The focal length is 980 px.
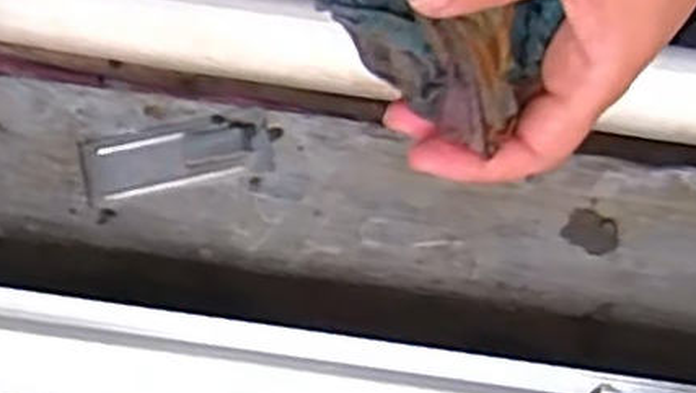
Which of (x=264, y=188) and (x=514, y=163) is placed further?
(x=264, y=188)

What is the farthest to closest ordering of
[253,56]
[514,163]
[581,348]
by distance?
[253,56]
[581,348]
[514,163]

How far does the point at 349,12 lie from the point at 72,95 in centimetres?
16.6

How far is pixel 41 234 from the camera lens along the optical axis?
0.41 meters

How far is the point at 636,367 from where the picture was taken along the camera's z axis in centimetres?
39.6

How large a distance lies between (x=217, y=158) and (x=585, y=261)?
163 mm

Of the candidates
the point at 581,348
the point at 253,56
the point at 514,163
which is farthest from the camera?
the point at 253,56

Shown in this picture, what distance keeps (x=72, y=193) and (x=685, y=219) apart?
0.860ft

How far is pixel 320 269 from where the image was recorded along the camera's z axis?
41.3 cm

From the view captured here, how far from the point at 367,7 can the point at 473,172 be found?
6.4cm

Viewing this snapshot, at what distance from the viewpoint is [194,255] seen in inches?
16.16

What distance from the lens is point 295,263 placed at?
413 millimetres

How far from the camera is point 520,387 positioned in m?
0.38

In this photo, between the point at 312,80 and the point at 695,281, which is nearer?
the point at 695,281

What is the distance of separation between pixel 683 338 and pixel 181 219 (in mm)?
215

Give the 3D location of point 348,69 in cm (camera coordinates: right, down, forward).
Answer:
(0.0, -5.8, 44.7)

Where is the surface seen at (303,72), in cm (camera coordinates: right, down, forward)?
(-2.0, -5.8, 45.7)

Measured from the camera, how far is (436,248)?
417mm

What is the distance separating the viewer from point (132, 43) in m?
0.46

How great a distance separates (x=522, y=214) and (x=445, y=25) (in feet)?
0.46

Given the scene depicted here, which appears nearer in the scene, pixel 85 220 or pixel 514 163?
pixel 514 163

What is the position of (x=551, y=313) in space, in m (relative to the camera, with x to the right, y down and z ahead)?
(0.085, 0.049, 0.412)

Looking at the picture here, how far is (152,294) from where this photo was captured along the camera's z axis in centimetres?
39.7
